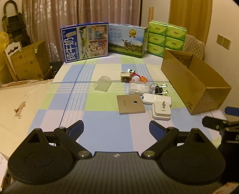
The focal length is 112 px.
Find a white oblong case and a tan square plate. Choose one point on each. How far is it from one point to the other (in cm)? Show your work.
White oblong case: at (156, 99), depth ≈ 39.2 cm
Tan square plate: at (130, 104), depth ≈ 38.7 cm
Difference in the image plane ≈ 9.7 cm
Depth difference = 39.2 - 38.7 = 0.5 cm
Total distance = sqrt(difference in the image plane^2 + depth difference^2) = sqrt(9.7^2 + 0.5^2) = 9.7 cm
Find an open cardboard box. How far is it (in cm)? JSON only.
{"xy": [192, 83], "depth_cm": 33.7}
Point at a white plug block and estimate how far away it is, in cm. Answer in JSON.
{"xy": [161, 110], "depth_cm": 33.9}
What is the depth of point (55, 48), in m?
1.51
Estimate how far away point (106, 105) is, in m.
0.39
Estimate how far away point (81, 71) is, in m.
0.56
